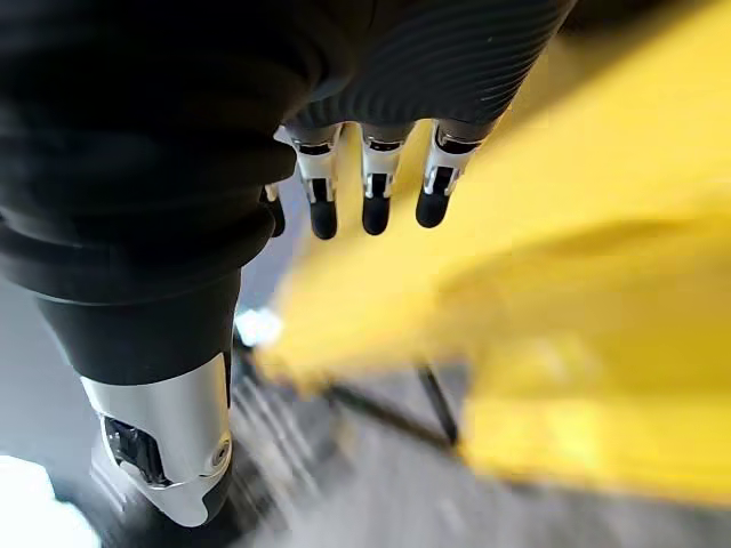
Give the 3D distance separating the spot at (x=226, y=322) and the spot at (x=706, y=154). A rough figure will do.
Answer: 24 cm
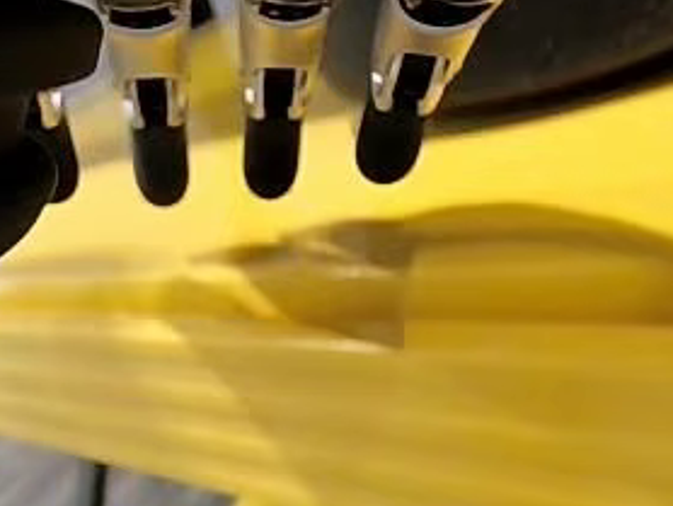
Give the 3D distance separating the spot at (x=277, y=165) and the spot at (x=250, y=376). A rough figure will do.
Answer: 5 cm
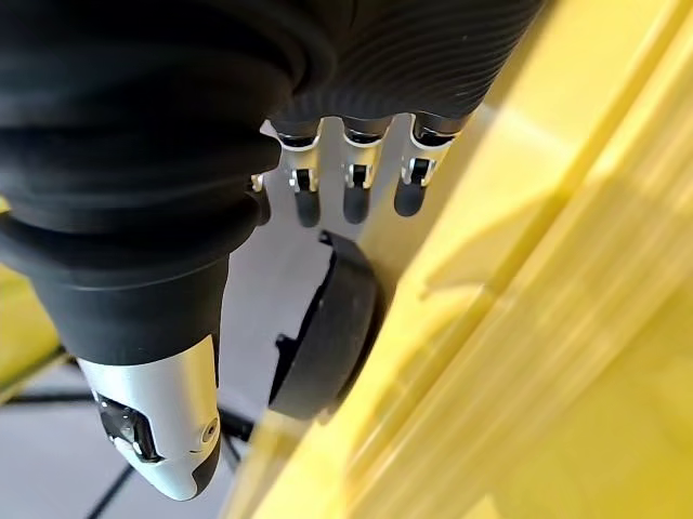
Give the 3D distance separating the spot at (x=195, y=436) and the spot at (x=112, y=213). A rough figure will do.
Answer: 7 cm
